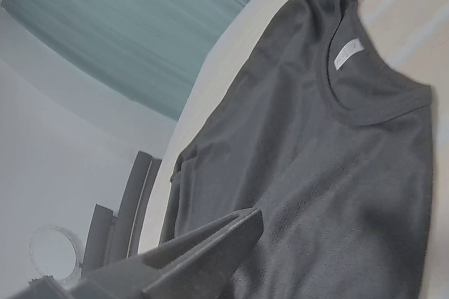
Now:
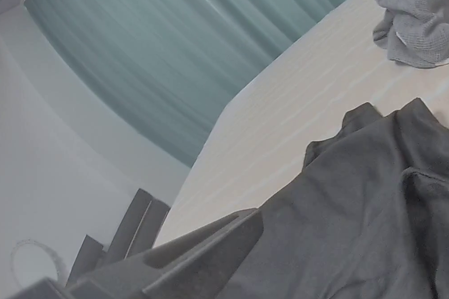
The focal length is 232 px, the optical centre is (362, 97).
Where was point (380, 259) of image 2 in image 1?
[290, 68]
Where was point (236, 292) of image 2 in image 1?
[210, 150]
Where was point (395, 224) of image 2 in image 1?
[300, 46]
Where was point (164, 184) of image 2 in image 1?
[158, 143]
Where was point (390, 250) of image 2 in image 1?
[296, 61]
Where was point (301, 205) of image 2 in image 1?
[253, 69]
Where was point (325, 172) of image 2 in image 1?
[268, 39]
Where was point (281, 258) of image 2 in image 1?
[239, 109]
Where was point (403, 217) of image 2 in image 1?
[305, 40]
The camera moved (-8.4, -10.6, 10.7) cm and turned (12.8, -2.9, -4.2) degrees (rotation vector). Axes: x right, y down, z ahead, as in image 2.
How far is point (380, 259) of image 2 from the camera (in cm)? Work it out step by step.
Same point in image 1: (290, 68)
Lens distortion: too large to triangulate
Estimated depth ≈ 15.9 cm
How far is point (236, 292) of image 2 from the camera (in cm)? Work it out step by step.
Same point in image 1: (210, 150)
Lens distortion: too large to triangulate
Estimated depth ≈ 22.1 cm
